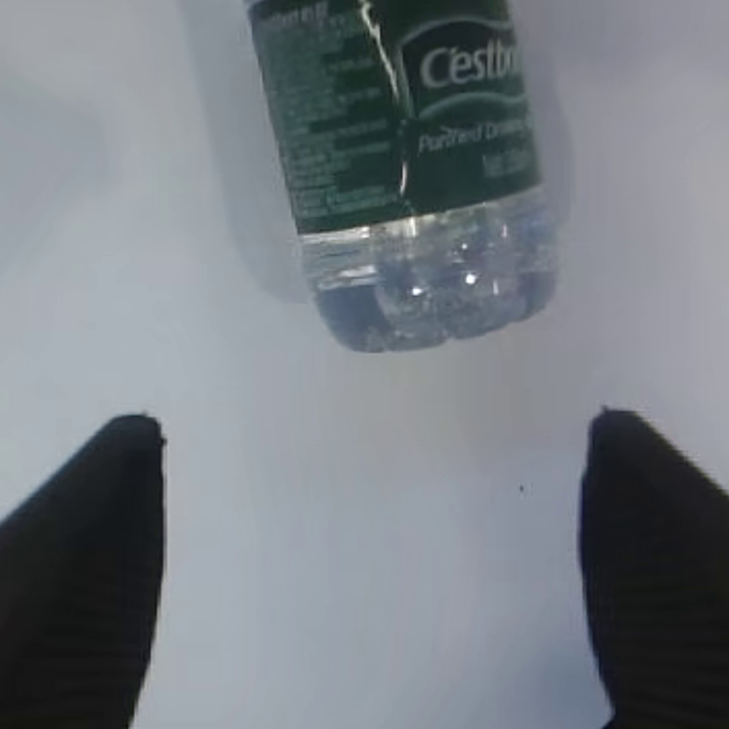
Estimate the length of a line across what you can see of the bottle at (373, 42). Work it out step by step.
Actual span ≈ 5.6 cm
Endpoints: (261, 67), (508, 14)
Apparent span = √((508 − 261)² + (67 − 14)²) = 253 px
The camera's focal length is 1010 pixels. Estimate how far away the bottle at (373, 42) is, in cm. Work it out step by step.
Distance = focal length × actual span / apparent span = 1010 × 5.6 / 253 = 22.4 cm
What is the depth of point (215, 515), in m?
0.274
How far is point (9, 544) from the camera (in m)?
0.088
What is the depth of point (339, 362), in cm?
27.3
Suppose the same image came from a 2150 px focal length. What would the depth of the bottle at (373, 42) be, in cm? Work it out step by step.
Distance = focal length × actual span / apparent span = 2150 × 5.6 / 253 = 47.6 cm
